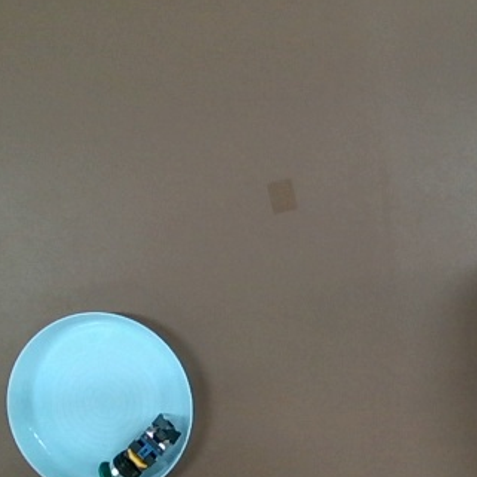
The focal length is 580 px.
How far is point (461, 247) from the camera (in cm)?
53.6
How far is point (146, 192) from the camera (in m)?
0.552
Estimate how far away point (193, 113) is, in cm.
54.3
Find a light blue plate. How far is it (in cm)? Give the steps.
Position in the image: (95, 375)
Edge pixels: (8, 405), (192, 405)
Span in the image = 192 − 8 = 184 px
True span ≈ 18.4 cm
Depth = focal length × true span / span in the image = 580 × 18.4 / 184 = 58.0 cm
